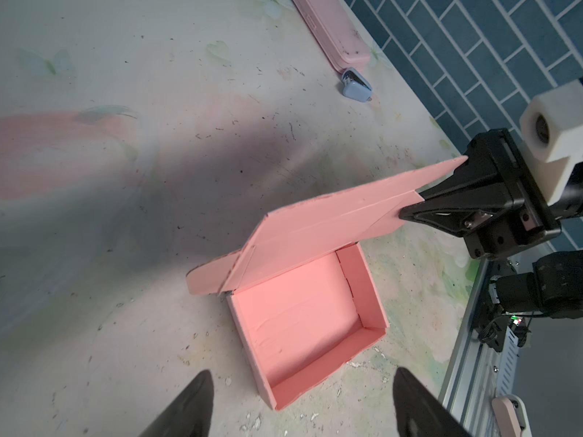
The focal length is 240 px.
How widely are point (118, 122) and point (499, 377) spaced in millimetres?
653

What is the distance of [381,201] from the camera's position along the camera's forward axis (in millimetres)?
182

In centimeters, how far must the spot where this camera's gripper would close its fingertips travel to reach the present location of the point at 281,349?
18.9

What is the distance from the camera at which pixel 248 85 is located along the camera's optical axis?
0.38m

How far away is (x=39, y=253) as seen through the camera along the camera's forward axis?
8.48 inches

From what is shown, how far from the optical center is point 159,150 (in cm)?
29.1

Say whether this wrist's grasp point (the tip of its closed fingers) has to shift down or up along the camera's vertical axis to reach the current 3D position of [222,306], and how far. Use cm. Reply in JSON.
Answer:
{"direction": "down", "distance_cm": 2.9}

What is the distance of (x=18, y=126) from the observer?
0.25m

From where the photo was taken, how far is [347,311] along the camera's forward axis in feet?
1.02

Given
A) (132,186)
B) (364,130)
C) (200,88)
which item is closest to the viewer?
(132,186)

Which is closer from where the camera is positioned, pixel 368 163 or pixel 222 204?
pixel 222 204

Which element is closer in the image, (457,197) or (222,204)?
(457,197)

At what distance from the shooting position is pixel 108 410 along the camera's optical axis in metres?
0.19

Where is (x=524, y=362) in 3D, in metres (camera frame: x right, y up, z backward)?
(0.437, -0.252, -0.420)

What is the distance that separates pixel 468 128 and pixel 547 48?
0.18 m

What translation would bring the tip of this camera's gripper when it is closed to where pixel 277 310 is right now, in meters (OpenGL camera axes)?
(-0.019, -0.041, -0.185)

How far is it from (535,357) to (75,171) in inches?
30.21

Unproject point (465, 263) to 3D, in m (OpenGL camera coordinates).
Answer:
(0.336, -0.082, -0.453)

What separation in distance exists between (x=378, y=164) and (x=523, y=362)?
1.440ft

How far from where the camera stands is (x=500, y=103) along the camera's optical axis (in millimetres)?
559

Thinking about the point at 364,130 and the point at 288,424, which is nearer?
the point at 288,424

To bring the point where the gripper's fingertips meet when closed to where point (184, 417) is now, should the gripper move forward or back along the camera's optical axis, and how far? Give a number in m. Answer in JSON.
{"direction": "back", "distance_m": 0.022}

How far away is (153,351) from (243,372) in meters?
0.09

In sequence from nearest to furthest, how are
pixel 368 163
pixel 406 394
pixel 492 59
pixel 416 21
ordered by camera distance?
pixel 406 394
pixel 368 163
pixel 492 59
pixel 416 21

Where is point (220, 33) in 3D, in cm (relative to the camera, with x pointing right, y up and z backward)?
(-10.5, 25.8, -39.6)

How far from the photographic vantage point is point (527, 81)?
51.5 cm

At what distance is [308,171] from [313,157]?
2.9 cm
